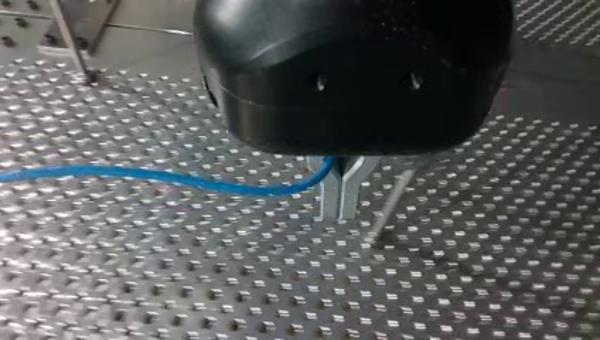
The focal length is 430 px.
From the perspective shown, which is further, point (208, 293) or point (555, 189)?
point (555, 189)

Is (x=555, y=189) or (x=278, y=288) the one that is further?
(x=555, y=189)

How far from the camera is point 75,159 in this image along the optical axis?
1.183 ft

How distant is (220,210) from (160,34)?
0.224 metres

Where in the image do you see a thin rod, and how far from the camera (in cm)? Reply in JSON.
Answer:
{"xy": [391, 203], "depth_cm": 30.5}

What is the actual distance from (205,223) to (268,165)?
77mm

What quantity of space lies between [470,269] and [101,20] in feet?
1.430

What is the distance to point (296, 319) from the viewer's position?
0.307 meters

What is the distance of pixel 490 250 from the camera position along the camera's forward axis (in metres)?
0.355

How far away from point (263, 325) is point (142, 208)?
133mm

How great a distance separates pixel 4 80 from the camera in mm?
402

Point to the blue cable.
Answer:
(176, 177)

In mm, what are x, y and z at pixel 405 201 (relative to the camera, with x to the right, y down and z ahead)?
(88, 19, 372)

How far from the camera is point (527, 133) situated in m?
0.432

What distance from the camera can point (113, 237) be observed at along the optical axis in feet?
1.079

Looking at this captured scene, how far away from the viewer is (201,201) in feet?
1.154

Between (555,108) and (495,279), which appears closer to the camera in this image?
(495,279)

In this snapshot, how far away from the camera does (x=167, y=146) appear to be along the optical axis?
1.241 feet

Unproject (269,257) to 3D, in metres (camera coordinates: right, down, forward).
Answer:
(-0.026, 0.059, 0.331)
